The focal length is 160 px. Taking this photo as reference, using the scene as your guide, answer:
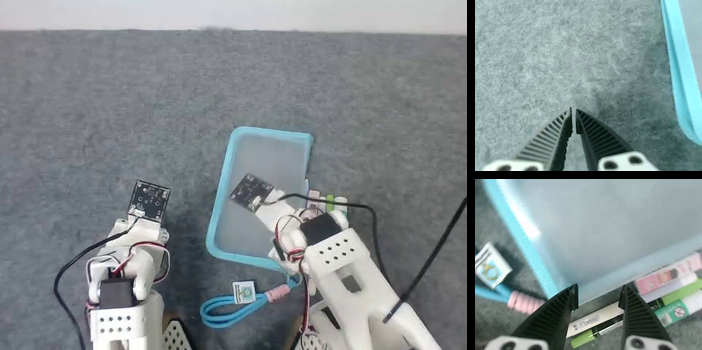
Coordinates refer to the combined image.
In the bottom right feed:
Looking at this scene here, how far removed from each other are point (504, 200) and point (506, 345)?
10.7 centimetres

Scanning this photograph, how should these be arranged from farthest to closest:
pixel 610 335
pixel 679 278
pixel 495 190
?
pixel 610 335
pixel 679 278
pixel 495 190

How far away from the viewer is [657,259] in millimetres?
149

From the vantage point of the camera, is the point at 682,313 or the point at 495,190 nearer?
the point at 495,190

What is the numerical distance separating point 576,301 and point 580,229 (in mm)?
60

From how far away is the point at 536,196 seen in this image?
127 mm

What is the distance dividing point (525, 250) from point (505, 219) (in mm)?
29

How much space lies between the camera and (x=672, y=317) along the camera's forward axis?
0.15 m

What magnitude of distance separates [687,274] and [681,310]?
34mm

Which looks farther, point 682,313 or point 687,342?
point 687,342

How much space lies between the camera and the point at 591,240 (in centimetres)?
14.1

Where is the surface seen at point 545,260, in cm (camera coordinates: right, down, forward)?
(-4.1, -0.3, 14.3)

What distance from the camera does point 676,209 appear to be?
137 millimetres

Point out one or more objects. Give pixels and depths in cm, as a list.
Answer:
- pens (668, 286): 15.0 cm

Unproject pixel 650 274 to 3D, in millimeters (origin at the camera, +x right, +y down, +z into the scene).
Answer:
(53, 9, 145)

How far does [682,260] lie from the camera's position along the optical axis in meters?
0.15

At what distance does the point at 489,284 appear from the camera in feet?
0.47

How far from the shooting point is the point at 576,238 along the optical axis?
139mm
